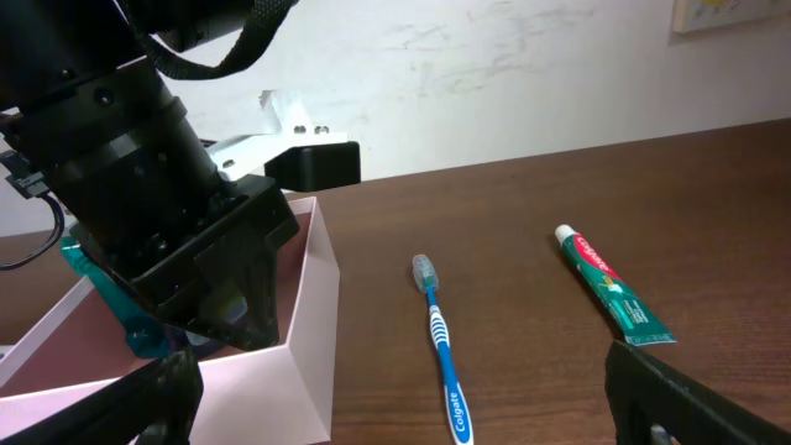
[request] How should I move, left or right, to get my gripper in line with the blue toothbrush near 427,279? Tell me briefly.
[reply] Confirmed: right.
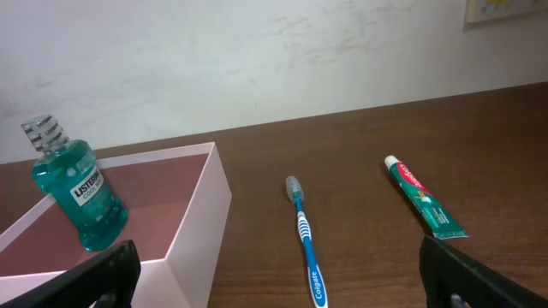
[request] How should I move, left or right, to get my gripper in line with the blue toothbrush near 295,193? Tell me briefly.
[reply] Confirmed: right.
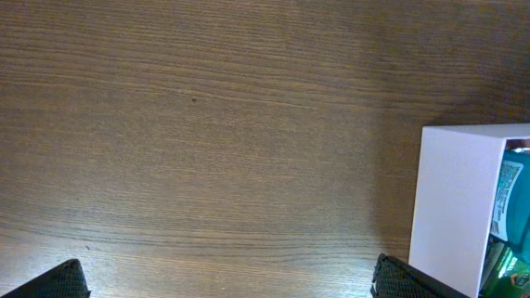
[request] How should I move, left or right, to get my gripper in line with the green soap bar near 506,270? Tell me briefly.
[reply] Confirmed: right.
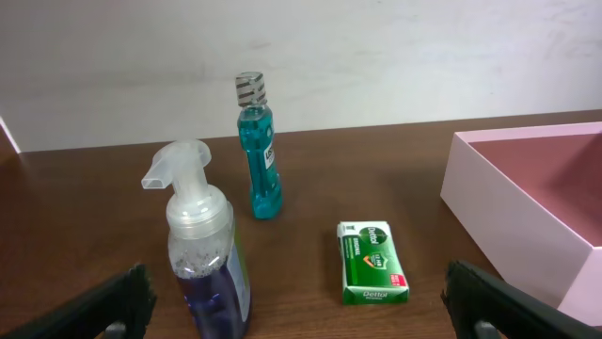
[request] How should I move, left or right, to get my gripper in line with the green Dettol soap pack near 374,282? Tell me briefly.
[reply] Confirmed: right.
